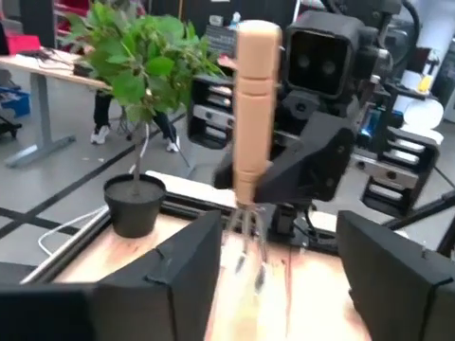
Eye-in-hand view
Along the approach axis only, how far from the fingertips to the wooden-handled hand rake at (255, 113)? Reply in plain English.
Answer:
Only counting the approach direction, the wooden-handled hand rake at (255, 113) is forward of the fingertip plane by 4.1 centimeters.
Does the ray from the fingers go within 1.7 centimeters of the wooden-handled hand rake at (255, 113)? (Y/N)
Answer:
N
